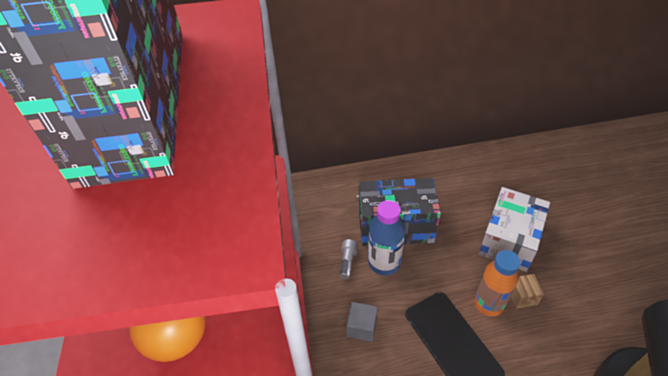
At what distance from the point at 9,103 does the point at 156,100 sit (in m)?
0.149

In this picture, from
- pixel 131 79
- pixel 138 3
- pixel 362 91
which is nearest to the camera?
pixel 131 79

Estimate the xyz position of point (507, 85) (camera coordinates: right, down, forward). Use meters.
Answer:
(0.380, -0.225, 1.103)

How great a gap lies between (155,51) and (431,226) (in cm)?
53.0

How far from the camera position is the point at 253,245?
28.1 cm

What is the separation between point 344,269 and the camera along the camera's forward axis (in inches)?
29.19

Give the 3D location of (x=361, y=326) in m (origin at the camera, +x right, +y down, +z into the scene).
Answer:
(0.036, 0.183, 0.666)

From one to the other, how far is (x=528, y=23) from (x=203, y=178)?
0.878 m

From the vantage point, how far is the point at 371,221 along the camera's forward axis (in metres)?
0.701

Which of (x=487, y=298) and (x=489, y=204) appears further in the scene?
(x=489, y=204)

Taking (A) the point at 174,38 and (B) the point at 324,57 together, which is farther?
(B) the point at 324,57

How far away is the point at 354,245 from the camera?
30.11 inches

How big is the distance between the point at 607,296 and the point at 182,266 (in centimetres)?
66.4

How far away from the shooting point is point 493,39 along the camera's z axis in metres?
1.001

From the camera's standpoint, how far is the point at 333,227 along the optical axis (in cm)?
81.6

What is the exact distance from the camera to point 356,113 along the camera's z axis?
1.080m

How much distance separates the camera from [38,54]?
241mm
